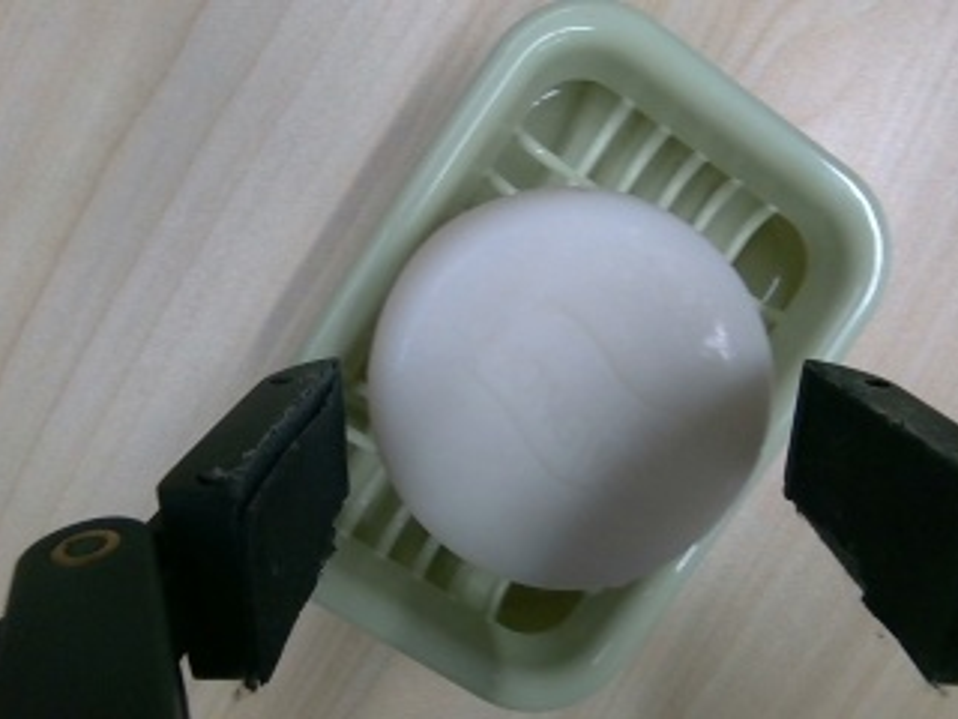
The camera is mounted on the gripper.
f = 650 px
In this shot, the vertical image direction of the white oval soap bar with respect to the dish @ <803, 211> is down.
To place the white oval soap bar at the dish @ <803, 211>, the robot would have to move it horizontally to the right in the image.
